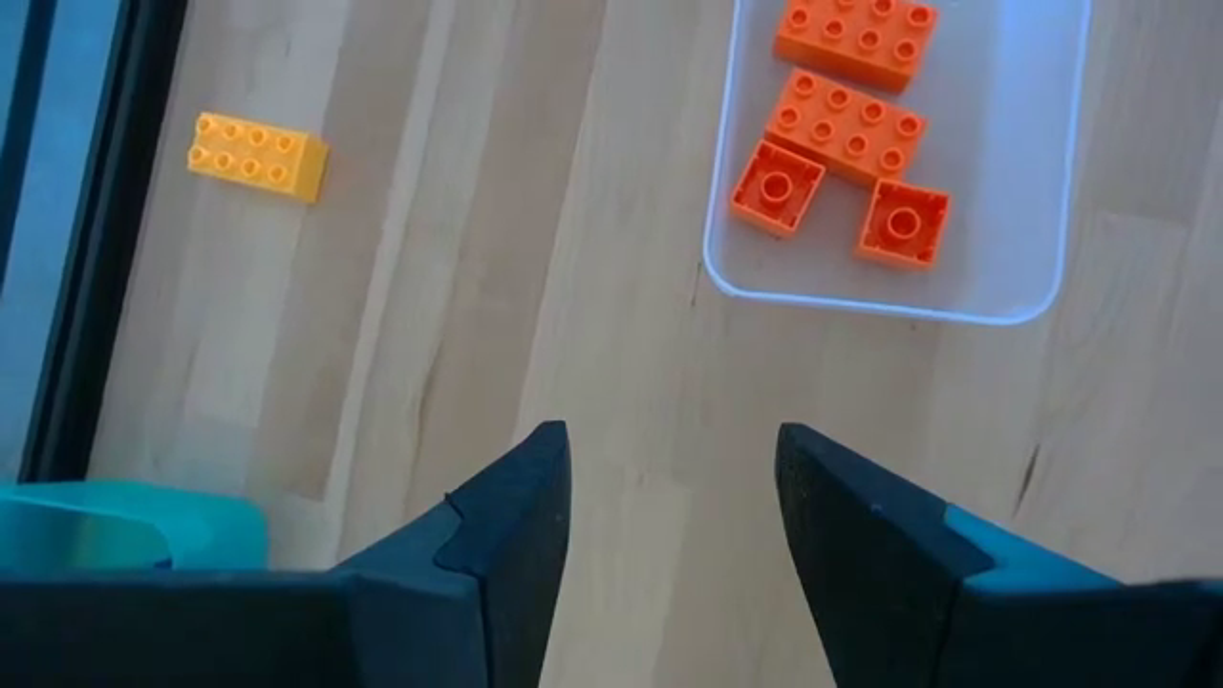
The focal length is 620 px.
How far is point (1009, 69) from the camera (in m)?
0.28
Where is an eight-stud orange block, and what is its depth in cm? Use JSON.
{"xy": [253, 153], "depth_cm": 31.9}
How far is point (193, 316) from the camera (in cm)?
34.0
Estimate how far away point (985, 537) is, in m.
0.07
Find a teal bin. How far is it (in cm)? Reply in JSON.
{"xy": [201, 537], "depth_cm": 27.9}
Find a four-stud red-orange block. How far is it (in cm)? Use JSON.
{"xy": [774, 192], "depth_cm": 28.3}
